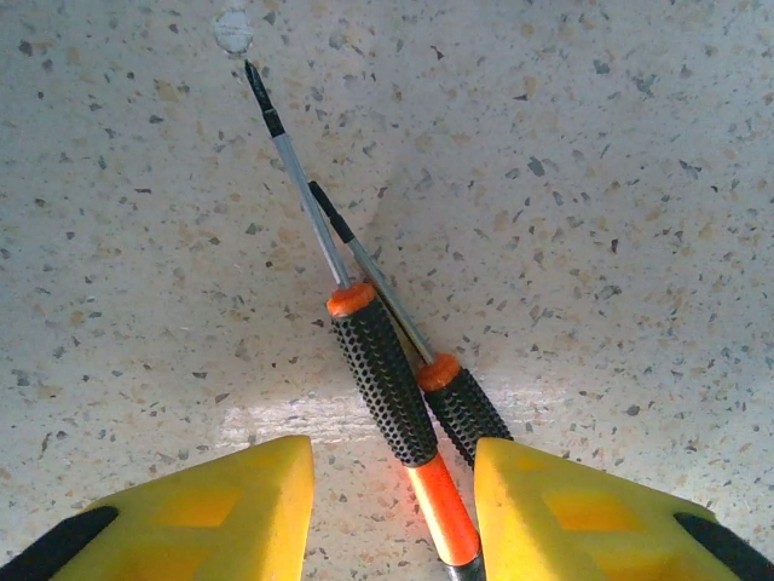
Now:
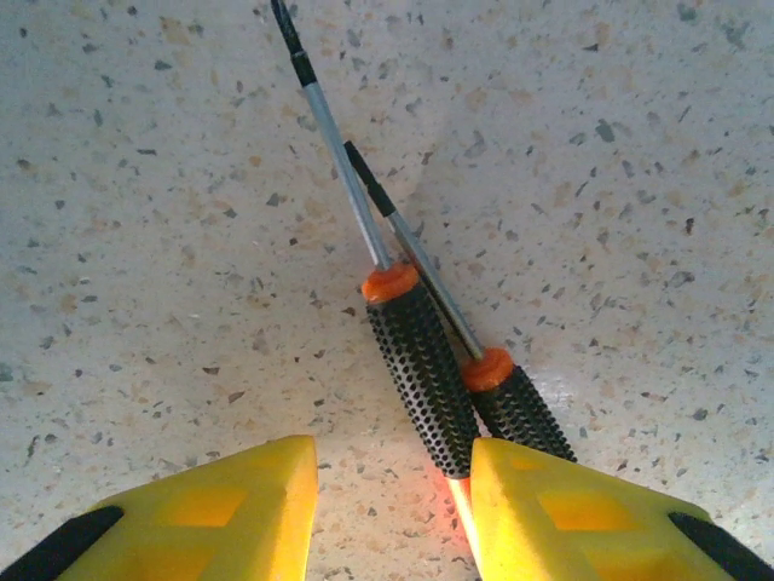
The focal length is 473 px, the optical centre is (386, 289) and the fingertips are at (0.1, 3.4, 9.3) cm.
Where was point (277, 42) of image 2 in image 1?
[252, 99]
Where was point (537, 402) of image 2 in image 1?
[481, 400]
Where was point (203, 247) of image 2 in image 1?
[192, 270]
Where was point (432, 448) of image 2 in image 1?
[390, 440]
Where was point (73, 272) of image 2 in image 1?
[81, 292]
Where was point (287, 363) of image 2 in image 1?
[265, 368]
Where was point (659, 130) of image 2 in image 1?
[583, 165]
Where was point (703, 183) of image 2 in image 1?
[624, 209]
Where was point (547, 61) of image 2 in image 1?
[483, 109]
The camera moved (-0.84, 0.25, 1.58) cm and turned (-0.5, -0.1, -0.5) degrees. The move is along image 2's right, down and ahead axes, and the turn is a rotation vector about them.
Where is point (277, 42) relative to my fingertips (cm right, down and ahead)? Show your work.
In image 1: (252, 99)
Lens distortion: small
Corrected for the turn = (252, 99) rotated by (0.5, 0.1, 0.5) degrees = (254, 93)
Shift in y = 93 - 42 = 51 px
Pixels from centre = 93 - 289 = -196 px
Depth = (focal length * move down - pixels from centre * move ahead) / shift = (473 * 0.25 - (-196) * 1.58) / 51 = (118.25 - (-309.68)) / 51 = 427.93 / 51 = 8.4 cm
Right of the camera = (x - centre x) * depth / focal length = (277 - 386) * 8.4 / 473 = -1.9 cm
Down from the camera = (y - centre y) * depth / focal length = (42 - 289) * 8.4 / 473 = -4.4 cm
Offset = (right, down, depth) - fingertips = (-1.9, -4.4, 8.4) - (0.1, 3.4, 9.3) = (-2.0, -7.8, -0.9) cm
Would the fingertips close on that exact spot? no
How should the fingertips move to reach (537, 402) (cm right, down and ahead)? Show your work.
In image 1: (481, 400)
Lens distortion: small
Corrected for the turn = (481, 400) rotated by (0.5, 0.1, 0.5) degrees = (481, 397)
Shift in x = 481 - 537 = -56 px
Pixels from centre = 481 - 386 = 95 px
Depth = (focal length * move right - pixels from centre * move ahead) / shift = (473 * (-0.84) - 95 * 1.58) / (-56) = (-397.32 - 150.1) / (-56) = -547.42 / (-56) = 9.8 cm
Right of the camera = (x - centre x) * depth / focal length = (537 - 386) * 9.8 / 473 = 3.1 cm
Down from the camera = (y - centre y) * depth / focal length = (402 - 289) * 9.8 / 473 = 2.3 cm
Offset = (right, down, depth) - fingertips = (3.1, 2.3, 9.8) - (0.1, 3.4, 9.3) = (3.0, -1.1, 0.5) cm
Would the fingertips close on that exact spot? maybe
